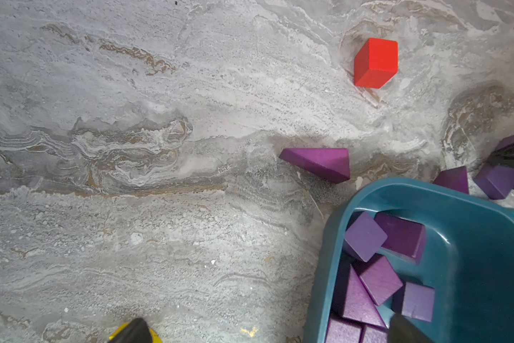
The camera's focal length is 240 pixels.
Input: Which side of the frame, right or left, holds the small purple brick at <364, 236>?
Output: right
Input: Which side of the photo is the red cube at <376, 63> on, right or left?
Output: right
